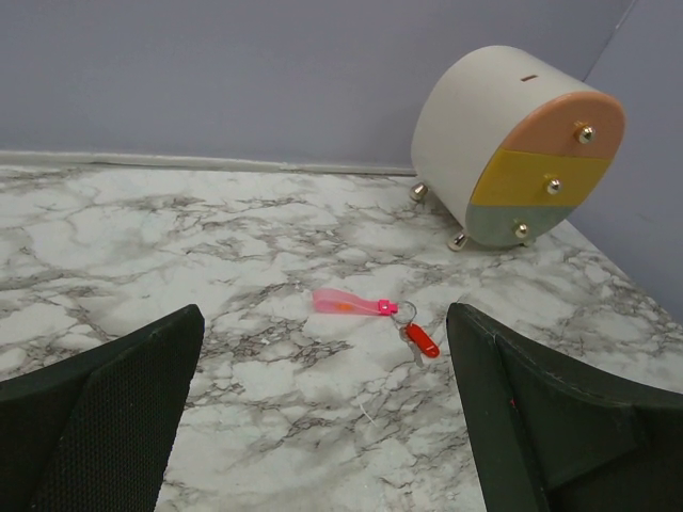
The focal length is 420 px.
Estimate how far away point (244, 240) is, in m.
0.51
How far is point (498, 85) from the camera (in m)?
0.52
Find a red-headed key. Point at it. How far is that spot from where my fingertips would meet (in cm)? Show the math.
Where the fingertips would meet: at (325, 313), depth: about 14.9 cm
Red-headed key: at (416, 333), depth: about 47.4 cm
Ahead = object depth - fingertip depth = 47.4 - 14.9 = 32.5 cm
Right of the fingertips: about 8.8 cm
Down from the fingertips: about 6.3 cm
Distance = sqrt(ahead^2 + right^2 + down^2) = sqrt(32.5^2 + 8.8^2 + 6.3^2) = 34.3 cm
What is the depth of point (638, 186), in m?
0.73
